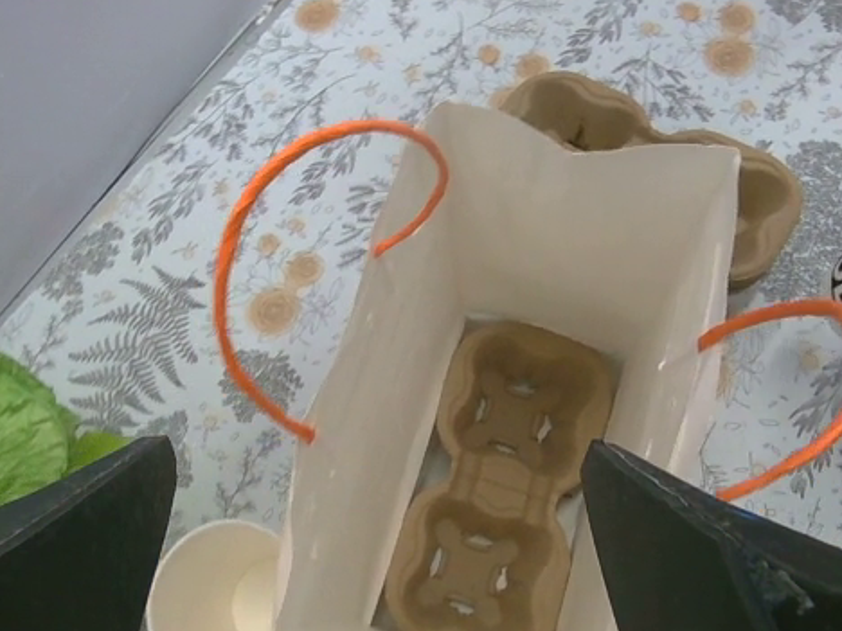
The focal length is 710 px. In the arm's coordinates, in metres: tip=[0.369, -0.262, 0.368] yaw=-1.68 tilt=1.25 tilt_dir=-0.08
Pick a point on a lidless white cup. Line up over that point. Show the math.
Lidless white cup: at (213, 588)
Where the gripper would land: (430, 582)
Error right in the picture ~ -0.135 m
Error up in the picture ~ -0.006 m
Picture right, in the arm's axes = (cos(yaw), sin(yaw)) = (cos(-1.68), sin(-1.68)) = (-0.109, -0.994)
Picture up, in the arm's axes = (-sin(yaw), cos(yaw)) = (0.994, -0.109)
Move = error right * picture right + error up * picture up = -0.135 * (-0.109, -0.994) + (-0.006) * (0.994, -0.109) = (0.009, 0.135) m
Goal = tip + move = (0.369, -0.262) + (0.009, 0.135) = (0.378, -0.127) m
Length of the move = sqrt(0.009**2 + 0.135**2) = 0.135 m
Lined up before moving (within 0.02 m)? 0.135 >= 0.02, so no
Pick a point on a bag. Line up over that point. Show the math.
Bag: at (601, 248)
Where the gripper would land: (430, 582)
Error right in the picture ~ 0.087 m
Error up in the picture ~ 0.133 m
Picture right, in the arm's axes = (cos(yaw), sin(yaw)) = (cos(-1.68), sin(-1.68)) = (-0.109, -0.994)
Picture up, in the arm's axes = (-sin(yaw), cos(yaw)) = (0.994, -0.109)
Move = error right * picture right + error up * picture up = 0.087 * (-0.109, -0.994) + 0.133 * (0.994, -0.109) = (0.123, -0.101) m
Goal = tip + move = (0.369, -0.262) + (0.123, -0.101) = (0.492, -0.363) m
Length of the move = sqrt(0.123**2 + (-0.101)**2) = 0.159 m
Lined up before moving (within 0.02 m)? 0.159 >= 0.02, so no
